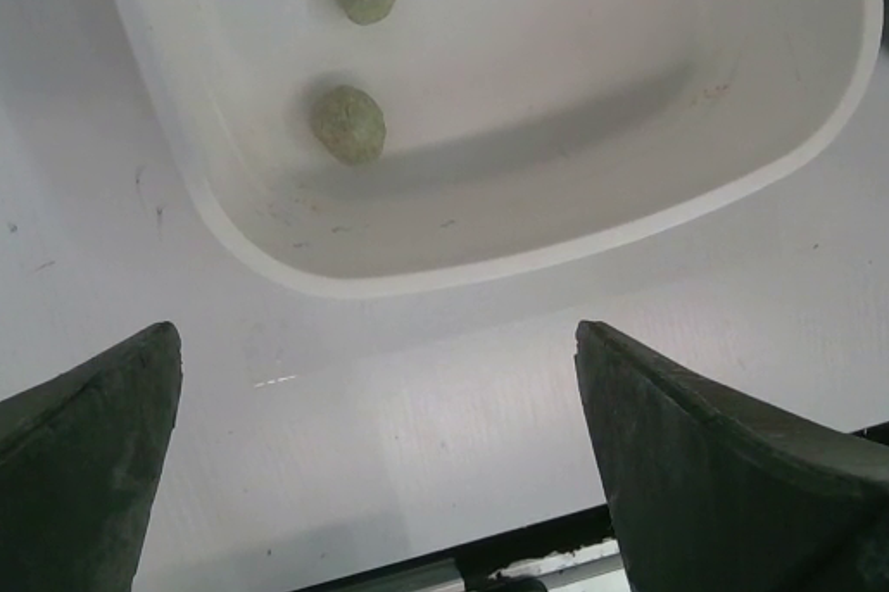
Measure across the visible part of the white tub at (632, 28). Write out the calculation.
Physical size ≈ 27.3 cm
Edges: (142, 68), (870, 68)
Size in the image = 870 - 142 = 728 px
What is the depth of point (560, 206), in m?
0.29
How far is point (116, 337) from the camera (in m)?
0.32
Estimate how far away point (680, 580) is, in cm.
9.9
